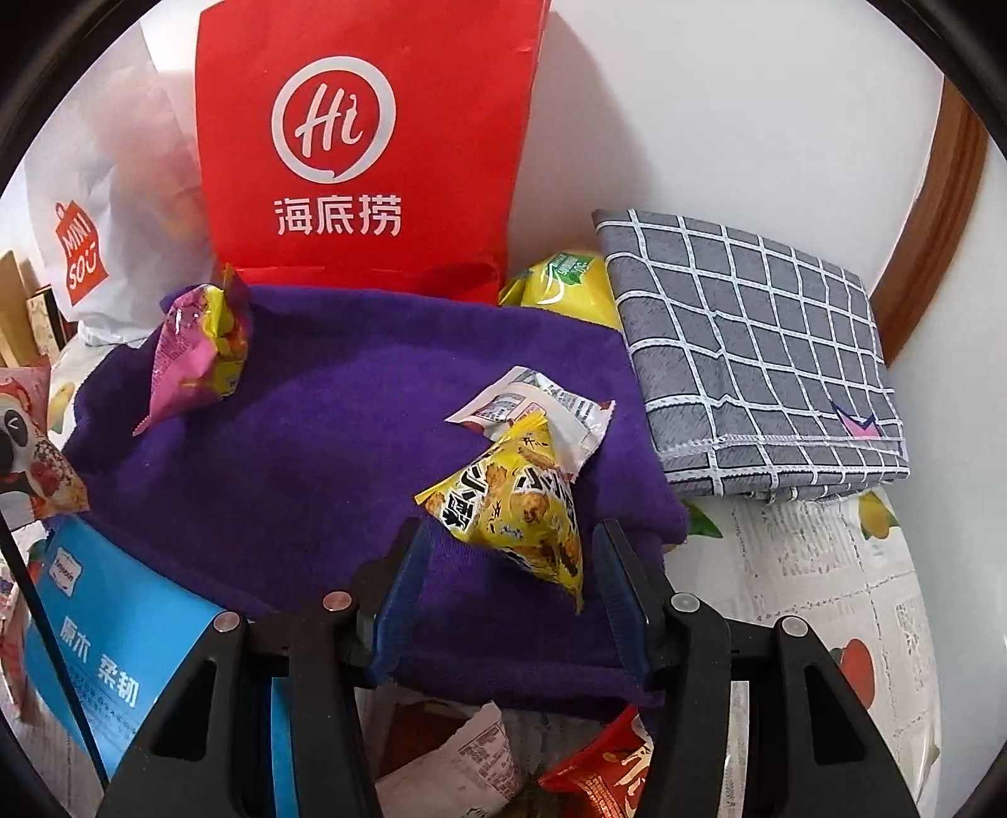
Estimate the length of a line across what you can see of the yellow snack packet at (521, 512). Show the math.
True size ≈ 7.0 cm
Opposite edges: (480, 457), (582, 595)
Apparent size = √((582 - 480)² + (595 - 457)²) = 172 px
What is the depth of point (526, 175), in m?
0.273
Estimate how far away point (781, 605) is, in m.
0.161
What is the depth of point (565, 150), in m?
0.255
